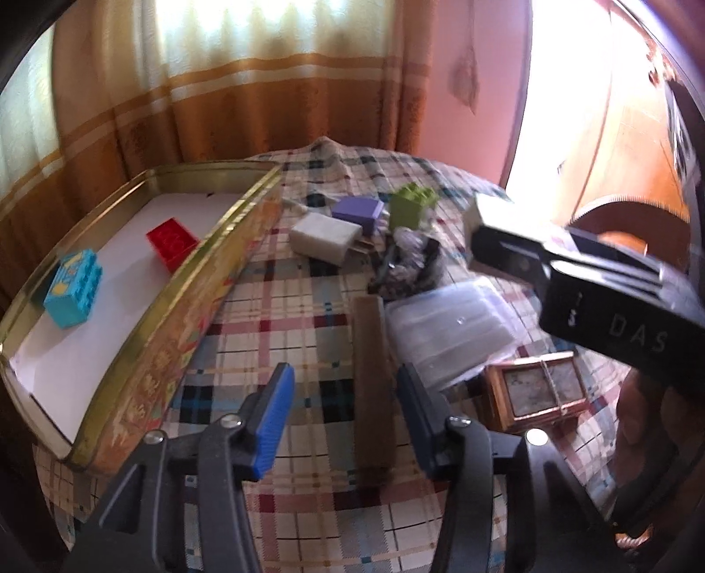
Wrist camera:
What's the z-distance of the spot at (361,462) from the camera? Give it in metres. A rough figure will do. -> Approx. 0.10 m.
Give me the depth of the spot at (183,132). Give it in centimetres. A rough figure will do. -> Approx. 46 cm.
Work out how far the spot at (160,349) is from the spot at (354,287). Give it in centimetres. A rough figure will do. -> Approx. 13 cm.
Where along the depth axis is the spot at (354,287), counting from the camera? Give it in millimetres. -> Approx. 192 mm.
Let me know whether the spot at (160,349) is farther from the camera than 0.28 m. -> No.
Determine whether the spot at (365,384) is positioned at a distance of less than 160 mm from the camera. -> Yes.
